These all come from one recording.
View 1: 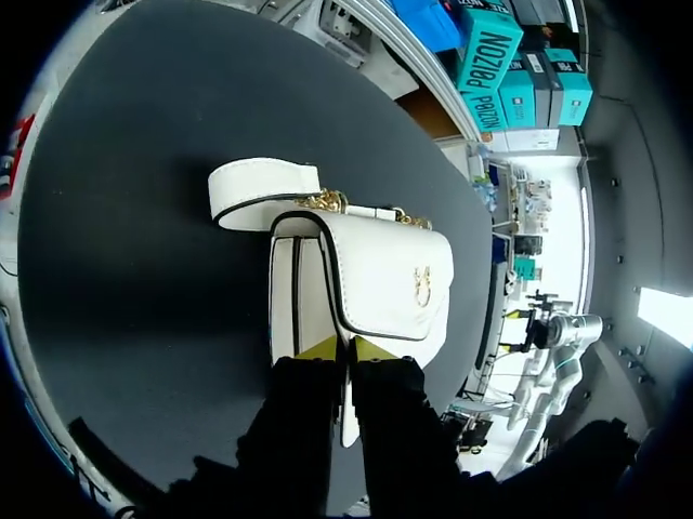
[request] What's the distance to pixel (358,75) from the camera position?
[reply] 20.0 cm
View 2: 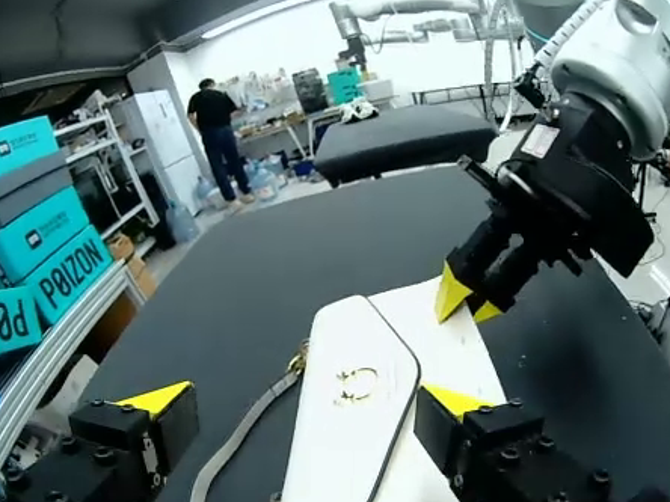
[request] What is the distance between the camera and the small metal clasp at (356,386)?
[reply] 20.0 cm
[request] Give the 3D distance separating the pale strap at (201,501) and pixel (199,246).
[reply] 60.8 cm
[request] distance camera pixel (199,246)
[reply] 70.8 cm
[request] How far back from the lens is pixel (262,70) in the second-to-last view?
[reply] 12.3 cm
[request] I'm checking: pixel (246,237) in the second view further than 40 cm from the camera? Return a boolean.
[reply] true
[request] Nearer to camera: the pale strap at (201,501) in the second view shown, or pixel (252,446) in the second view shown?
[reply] the pale strap at (201,501) in the second view shown
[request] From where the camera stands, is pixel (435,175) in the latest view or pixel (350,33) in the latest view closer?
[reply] pixel (435,175) in the latest view
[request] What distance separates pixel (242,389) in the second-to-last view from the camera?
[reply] 12.8 cm
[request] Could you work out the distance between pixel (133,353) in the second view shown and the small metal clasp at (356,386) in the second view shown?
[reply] 37.4 cm
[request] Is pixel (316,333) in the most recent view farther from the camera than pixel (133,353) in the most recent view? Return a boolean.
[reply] false
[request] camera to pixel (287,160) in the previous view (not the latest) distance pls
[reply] 15.0 cm
